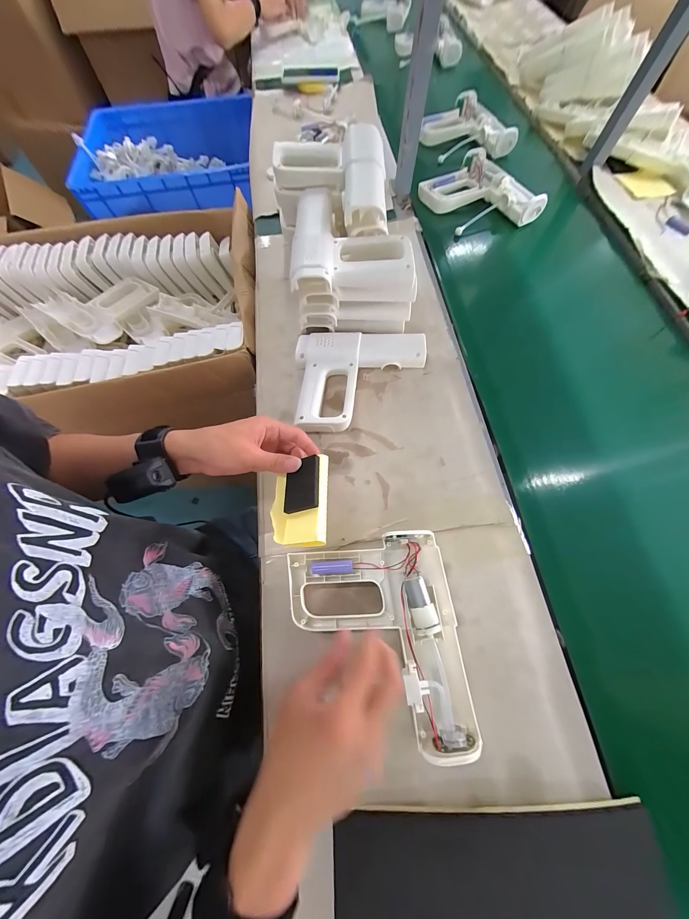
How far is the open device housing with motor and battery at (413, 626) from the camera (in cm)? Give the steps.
Edge pixels: (391, 531), (442, 766)
Physical size ≈ 26.6 cm
Size in the image = √((442 − 391)² + (766 − 531)²) = 240 px
Focal length ≈ 300 px
Depth = focal length × physical size / size in the image = 300 × 26.6 / 240 = 33.2 cm
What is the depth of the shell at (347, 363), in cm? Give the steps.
Edge pixels: (295, 358), (426, 358)
Physical size ≈ 20.7 cm
Size in the image = 426 − 295 = 131 px
Depth = focal length × physical size / size in the image = 300 × 20.7 / 131 = 47.4 cm
